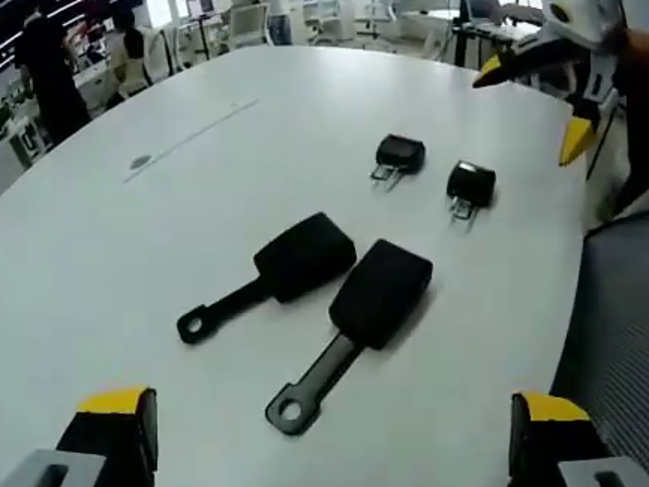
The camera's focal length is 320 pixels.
**Looking at this photo, what's the depth of the spot at (233,180)?**
14.3 inches from the camera.

**what is distance of the spot at (441,221) to the camera**
11.5 inches or so.

**ok so the spot at (234,191) and the spot at (426,265), which one is further away from the camera in this shot**
The spot at (234,191).

